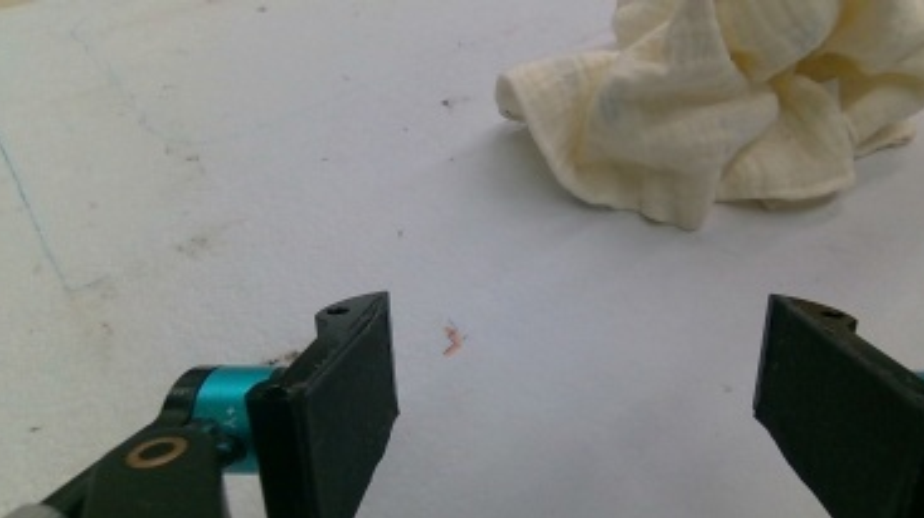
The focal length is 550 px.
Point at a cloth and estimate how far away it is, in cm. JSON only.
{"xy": [743, 94], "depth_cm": 20.0}
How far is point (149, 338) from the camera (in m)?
0.177
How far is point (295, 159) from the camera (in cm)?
23.5
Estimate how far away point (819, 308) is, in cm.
9.4
